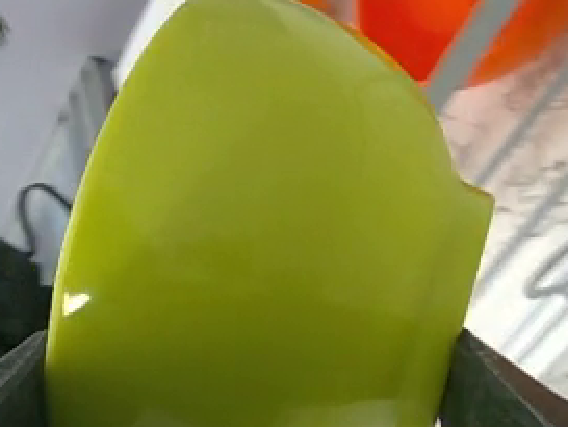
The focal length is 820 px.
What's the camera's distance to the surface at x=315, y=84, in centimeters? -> About 13cm.
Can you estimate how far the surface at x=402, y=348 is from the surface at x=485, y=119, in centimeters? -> About 25cm.
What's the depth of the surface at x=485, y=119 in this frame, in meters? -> About 0.37m.
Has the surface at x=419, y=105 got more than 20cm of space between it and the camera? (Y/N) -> N.
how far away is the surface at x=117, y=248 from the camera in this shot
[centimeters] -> About 12cm.
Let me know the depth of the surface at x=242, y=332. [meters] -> About 0.12m.
